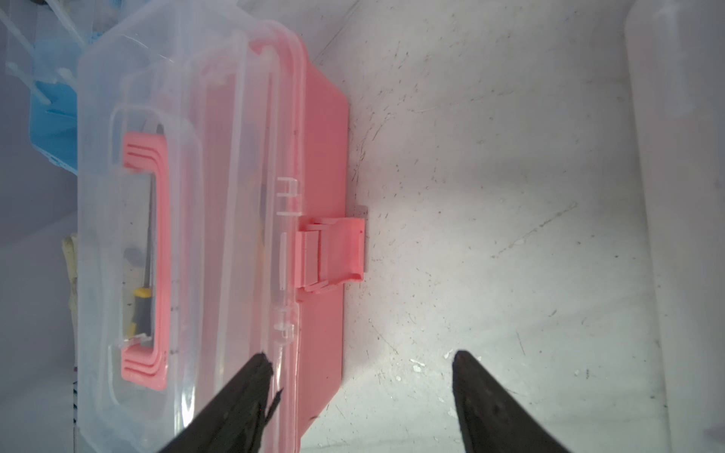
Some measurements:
[request] Sighting down the gripper, is the pink plastic latch near column 333, row 255 within 0.4 inches of that line? (yes/no)
[reply] No
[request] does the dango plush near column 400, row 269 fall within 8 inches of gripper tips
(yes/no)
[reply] I can't spot any dango plush.
